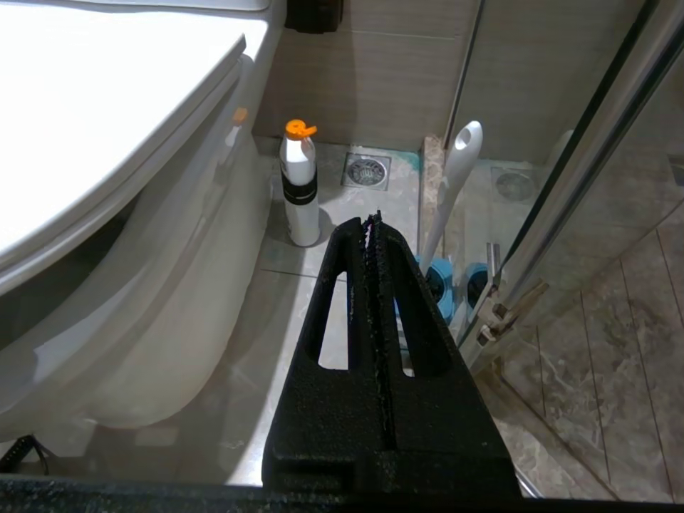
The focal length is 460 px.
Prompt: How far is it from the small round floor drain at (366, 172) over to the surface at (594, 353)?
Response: Close to 53.7 centimeters.

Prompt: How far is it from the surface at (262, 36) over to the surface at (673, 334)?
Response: Close to 79.5 centimeters.

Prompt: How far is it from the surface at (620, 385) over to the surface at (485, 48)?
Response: Close to 56.1 centimeters.

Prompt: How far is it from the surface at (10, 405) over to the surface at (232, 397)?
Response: Close to 42.6 centimeters.

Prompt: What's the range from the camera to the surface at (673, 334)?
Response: The depth is 77.7 centimeters.

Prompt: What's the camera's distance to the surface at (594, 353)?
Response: Around 74.2 centimeters.

